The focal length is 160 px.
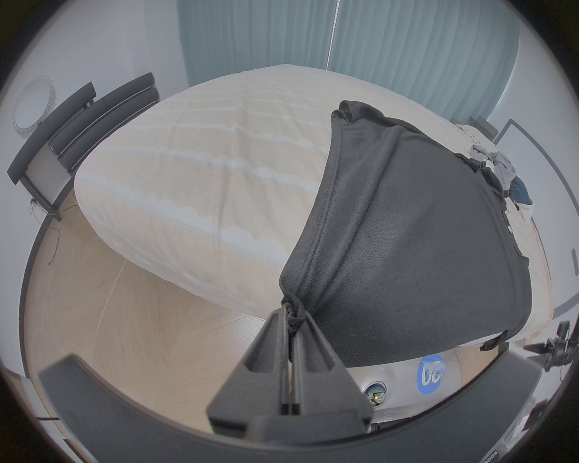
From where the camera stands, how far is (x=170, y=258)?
134mm

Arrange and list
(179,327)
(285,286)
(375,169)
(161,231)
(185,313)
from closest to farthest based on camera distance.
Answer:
(285,286), (161,231), (375,169), (179,327), (185,313)

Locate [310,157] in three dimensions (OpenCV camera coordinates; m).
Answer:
(0.026, -0.089, 0.178)

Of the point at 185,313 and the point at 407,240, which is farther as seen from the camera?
the point at 185,313

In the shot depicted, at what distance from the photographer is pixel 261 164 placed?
0.16 meters

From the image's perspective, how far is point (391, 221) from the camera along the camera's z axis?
130mm

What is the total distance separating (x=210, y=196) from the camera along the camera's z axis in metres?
0.14

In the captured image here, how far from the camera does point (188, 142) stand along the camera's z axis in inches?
7.12

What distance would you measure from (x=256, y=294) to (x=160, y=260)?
0.12m

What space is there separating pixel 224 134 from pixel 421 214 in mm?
270

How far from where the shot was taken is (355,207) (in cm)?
13.9

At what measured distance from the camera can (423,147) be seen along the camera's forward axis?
235 mm

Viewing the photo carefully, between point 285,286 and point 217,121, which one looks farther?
point 217,121

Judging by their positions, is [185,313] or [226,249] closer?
[226,249]

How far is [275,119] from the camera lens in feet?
0.74

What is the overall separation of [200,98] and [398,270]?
52.5 cm

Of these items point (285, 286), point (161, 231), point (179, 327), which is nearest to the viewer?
point (285, 286)

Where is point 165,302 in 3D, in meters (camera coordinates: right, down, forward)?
(-0.467, 0.271, 0.461)

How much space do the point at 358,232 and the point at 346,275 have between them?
0.131ft

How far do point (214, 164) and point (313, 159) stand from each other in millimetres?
115

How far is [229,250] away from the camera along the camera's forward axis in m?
0.12

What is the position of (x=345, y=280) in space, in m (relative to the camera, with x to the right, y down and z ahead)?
(0.042, 0.036, 0.109)

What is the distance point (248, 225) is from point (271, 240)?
24 millimetres
